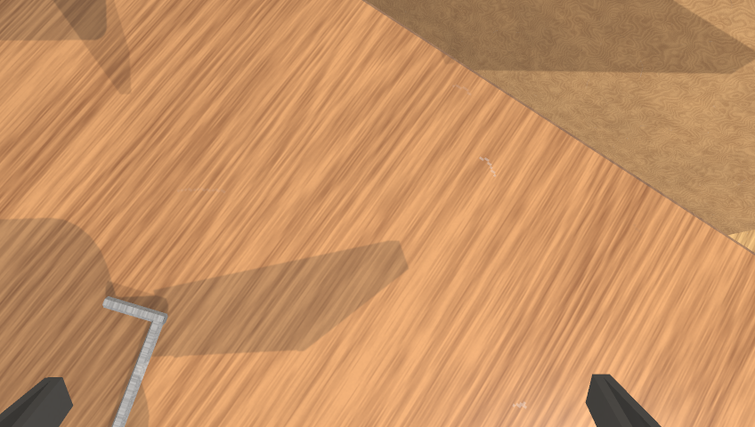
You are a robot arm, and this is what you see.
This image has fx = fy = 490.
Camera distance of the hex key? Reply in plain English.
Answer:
140 millimetres or so.
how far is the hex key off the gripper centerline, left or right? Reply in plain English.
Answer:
From here, 57 millimetres left.
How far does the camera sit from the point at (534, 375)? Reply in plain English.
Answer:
About 149 millimetres from the camera.
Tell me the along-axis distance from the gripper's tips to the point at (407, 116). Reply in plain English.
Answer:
Something like 91 millimetres.
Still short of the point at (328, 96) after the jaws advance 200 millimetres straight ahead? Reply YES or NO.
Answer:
NO
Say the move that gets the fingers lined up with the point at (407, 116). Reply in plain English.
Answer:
19 millimetres right and 30 millimetres up, then it's aligned.
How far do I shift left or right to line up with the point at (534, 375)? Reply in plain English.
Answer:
About 57 millimetres right, I think.
